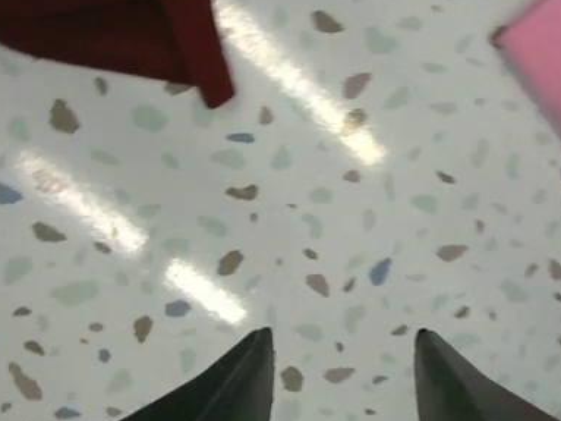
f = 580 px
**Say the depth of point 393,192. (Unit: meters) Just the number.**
0.385

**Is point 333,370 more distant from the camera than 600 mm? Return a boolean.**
false

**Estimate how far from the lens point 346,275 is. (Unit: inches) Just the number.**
15.5

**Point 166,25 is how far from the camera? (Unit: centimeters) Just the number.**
33.4

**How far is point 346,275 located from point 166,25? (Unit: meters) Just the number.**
0.189

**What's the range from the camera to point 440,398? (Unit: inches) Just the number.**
4.2

